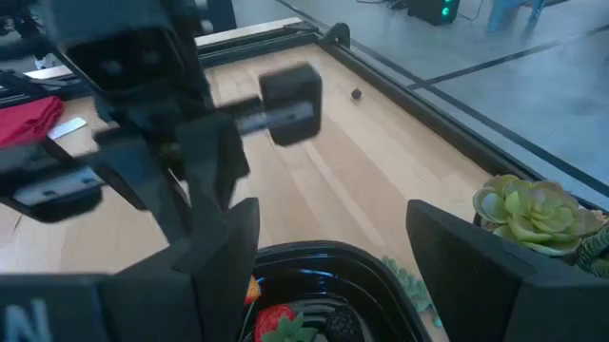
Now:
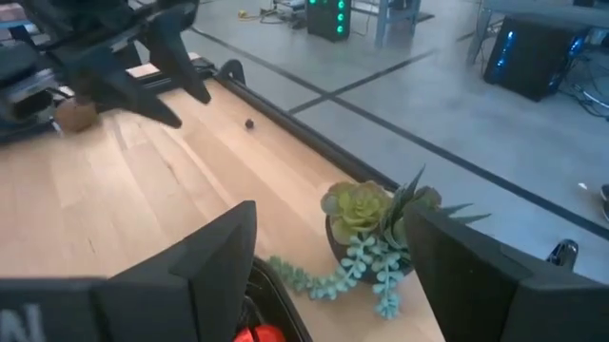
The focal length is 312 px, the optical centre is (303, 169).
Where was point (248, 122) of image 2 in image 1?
[355, 92]
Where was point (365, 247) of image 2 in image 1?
hidden
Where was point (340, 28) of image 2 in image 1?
[445, 11]
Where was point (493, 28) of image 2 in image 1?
out of view
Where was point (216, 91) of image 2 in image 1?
[317, 57]
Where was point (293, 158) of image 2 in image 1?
[409, 138]
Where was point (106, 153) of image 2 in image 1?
hidden
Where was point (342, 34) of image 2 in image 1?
[446, 18]
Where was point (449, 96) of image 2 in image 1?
[576, 97]
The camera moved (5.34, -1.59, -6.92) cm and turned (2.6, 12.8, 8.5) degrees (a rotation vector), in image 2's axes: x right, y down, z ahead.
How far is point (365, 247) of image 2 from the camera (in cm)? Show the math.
In image 1: hidden, so can't triangulate
Depth ≈ 27.5 cm
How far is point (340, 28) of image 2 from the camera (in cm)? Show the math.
In image 1: (445, 11)
Lens distortion: small
Corrected for the turn = (445, 11) rotated by (-2.6, -12.8, -8.5) degrees = (344, 25)
Shift in x = 344 - 340 = 4 px, too small to triangulate
Depth ≈ 317.2 cm
